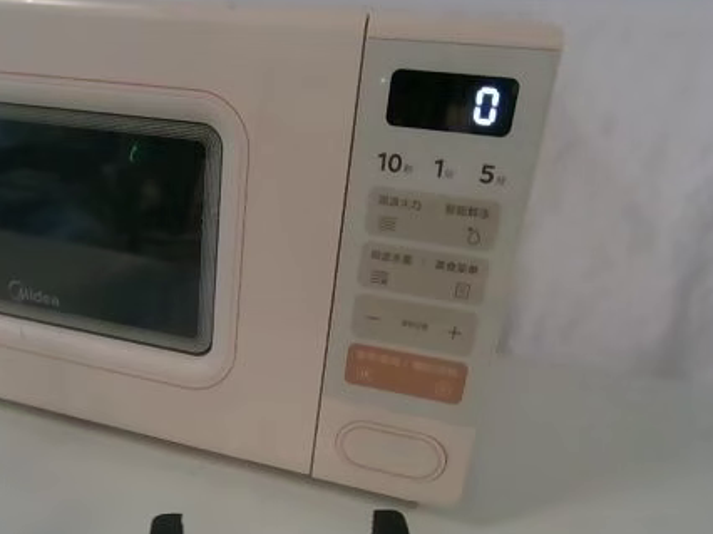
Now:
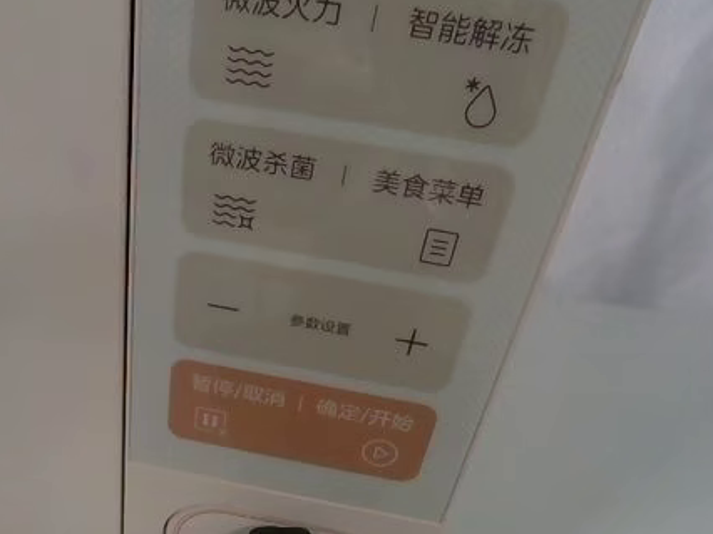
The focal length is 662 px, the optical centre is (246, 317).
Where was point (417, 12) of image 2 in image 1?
[448, 205]
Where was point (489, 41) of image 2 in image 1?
[474, 214]
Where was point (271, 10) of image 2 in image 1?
[396, 204]
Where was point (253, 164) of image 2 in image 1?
[388, 258]
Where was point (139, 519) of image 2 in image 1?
[324, 432]
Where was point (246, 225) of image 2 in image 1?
[384, 282]
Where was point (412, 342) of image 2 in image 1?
[454, 332]
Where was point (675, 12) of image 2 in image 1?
[669, 171]
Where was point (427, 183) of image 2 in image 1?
[456, 265]
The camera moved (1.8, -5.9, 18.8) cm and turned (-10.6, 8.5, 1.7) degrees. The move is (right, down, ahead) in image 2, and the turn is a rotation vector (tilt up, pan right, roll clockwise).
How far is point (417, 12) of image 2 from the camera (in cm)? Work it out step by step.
Same point in image 1: (448, 205)
Lens distortion: small
Corrected for the turn = (448, 205) rotated by (10.6, -8.5, -1.7) degrees = (346, 75)
Disparity in x = 346 - 417 = -71 px
Pixels from centre = 346 - 246 = 100 px
Depth = (focal length · move right - pixels from centre · move ahead) / disparity = (662 · 1.8 - 100 · 18.8) / (-71) = (1191.6 - 1880) / (-71) = -688.4 / (-71) = 9.7 cm
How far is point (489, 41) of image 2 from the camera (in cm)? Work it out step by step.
Same point in image 1: (474, 214)
Lens distortion: small
Corrected for the turn = (474, 214) rotated by (10.6, -8.5, -1.7) degrees = (372, 84)
Disparity in x = 372 - 489 = -117 px
Pixels from centre = 372 - 246 = 126 px
Depth = (focal length · move right - pixels from centre · move ahead) / disparity = (662 · 1.8 - 126 · 18.8) / (-117) = (1191.6 - 2368.8) / (-117) = -1177.2 / (-117) = 10.1 cm
